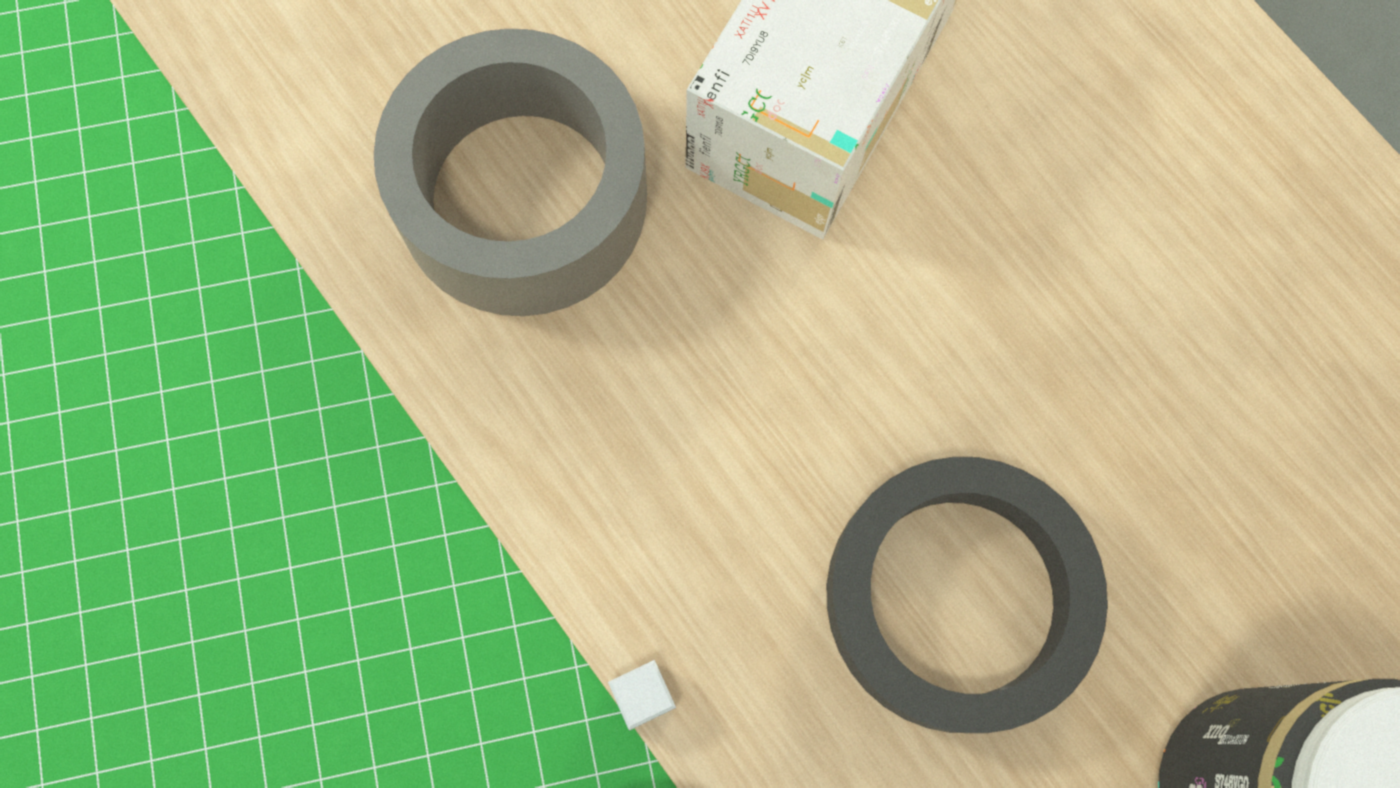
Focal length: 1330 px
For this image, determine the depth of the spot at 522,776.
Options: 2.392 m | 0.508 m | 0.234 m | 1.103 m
0.508 m
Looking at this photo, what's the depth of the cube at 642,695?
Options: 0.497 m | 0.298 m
0.497 m
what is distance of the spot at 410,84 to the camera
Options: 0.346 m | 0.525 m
0.525 m
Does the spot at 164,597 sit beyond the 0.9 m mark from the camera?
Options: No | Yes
No
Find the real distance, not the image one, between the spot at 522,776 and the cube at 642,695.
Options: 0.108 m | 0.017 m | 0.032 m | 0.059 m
0.059 m
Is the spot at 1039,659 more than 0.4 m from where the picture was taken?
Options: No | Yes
Yes
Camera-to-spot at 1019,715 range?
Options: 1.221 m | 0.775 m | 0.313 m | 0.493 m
0.493 m
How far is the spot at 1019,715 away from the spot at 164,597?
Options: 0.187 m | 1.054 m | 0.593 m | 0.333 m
0.333 m
